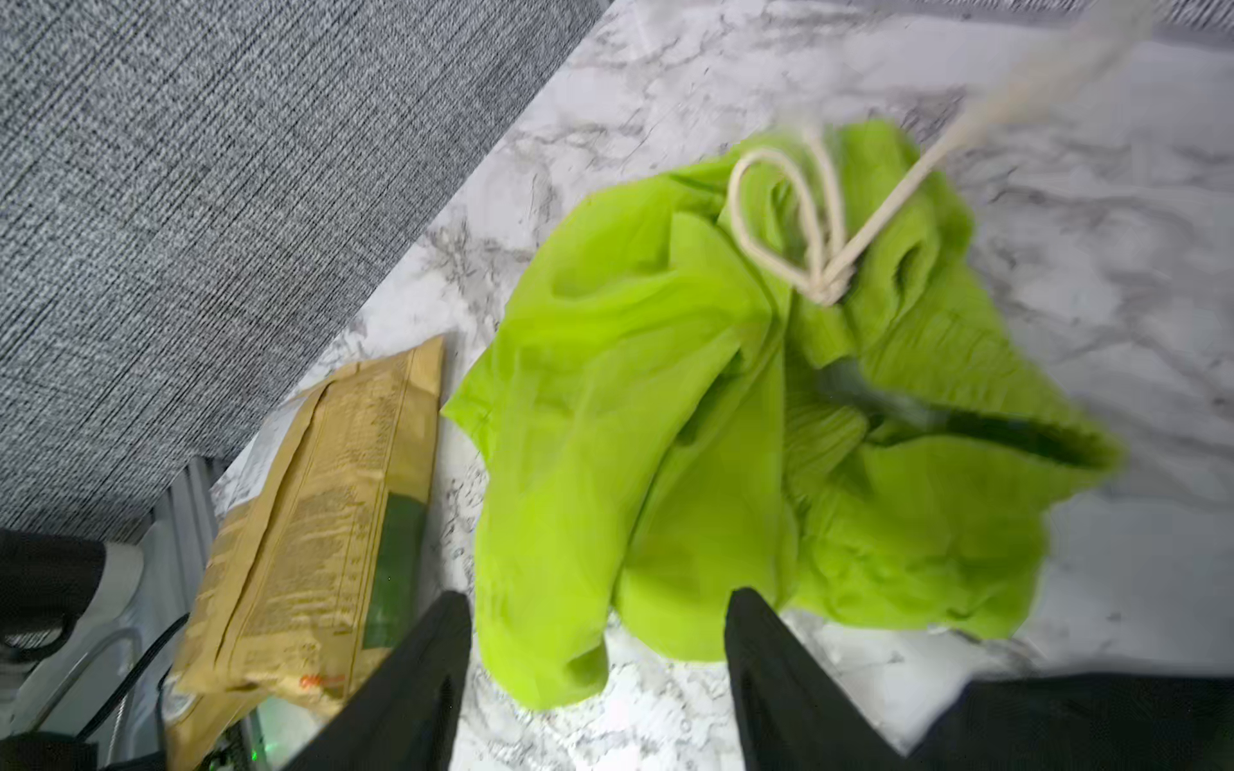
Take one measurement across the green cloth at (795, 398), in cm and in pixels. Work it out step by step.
True size ≈ 29.1 cm
Edge pixels: (479, 449), (1028, 362)
Size in pixels = sqrt((1028 - 479)^2 + (449 - 362)^2) = 556 px
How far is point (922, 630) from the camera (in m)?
0.20
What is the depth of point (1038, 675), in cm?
18.0
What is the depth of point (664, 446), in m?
0.15
